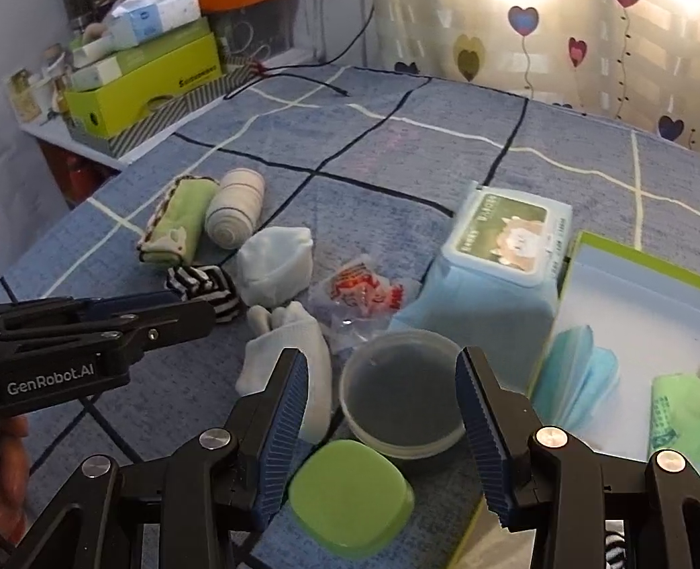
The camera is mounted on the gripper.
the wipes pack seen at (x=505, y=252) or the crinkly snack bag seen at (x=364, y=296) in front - The wipes pack
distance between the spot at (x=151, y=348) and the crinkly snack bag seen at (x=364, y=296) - 0.152m
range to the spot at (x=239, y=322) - 0.307m
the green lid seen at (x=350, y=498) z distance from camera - 0.166m
